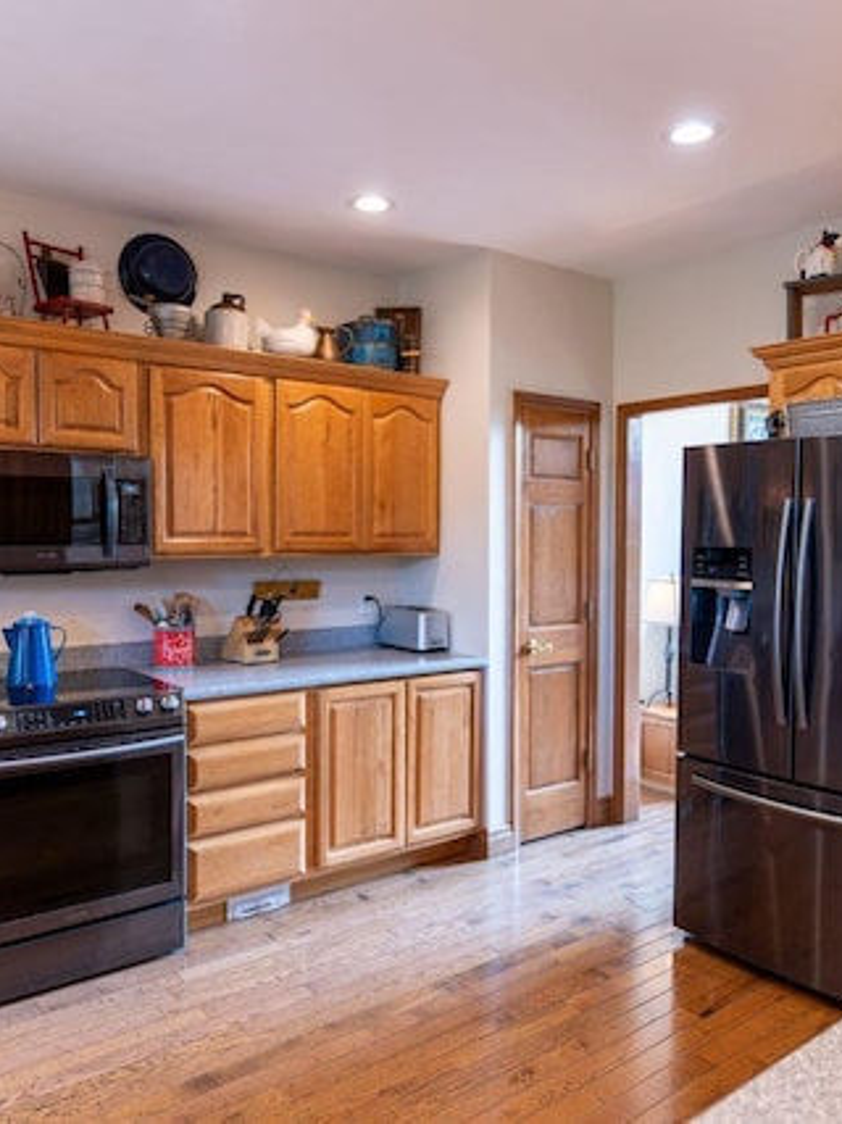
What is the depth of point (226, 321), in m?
3.56
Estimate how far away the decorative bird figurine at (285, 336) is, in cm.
374.6
